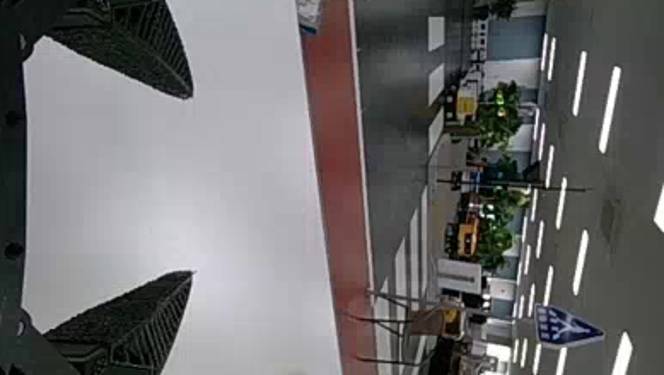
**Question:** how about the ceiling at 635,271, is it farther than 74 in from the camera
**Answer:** Yes.

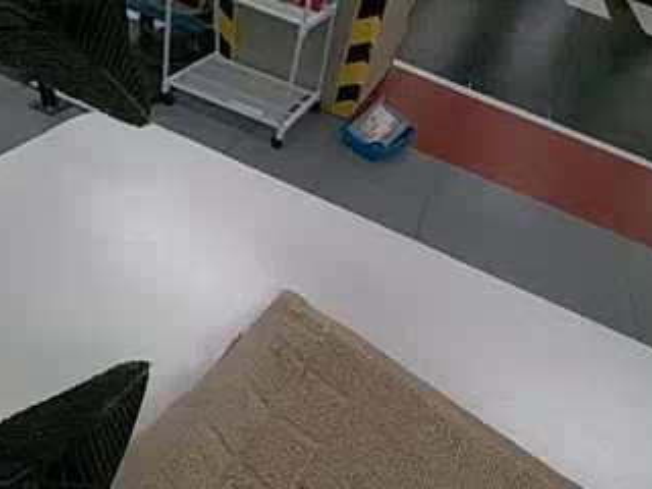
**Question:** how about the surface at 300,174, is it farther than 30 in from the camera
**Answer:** Yes.

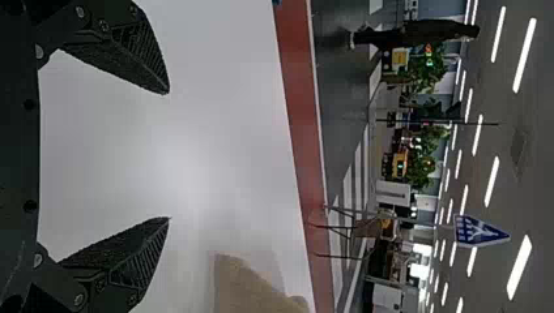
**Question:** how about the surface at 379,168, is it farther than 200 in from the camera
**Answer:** Yes.

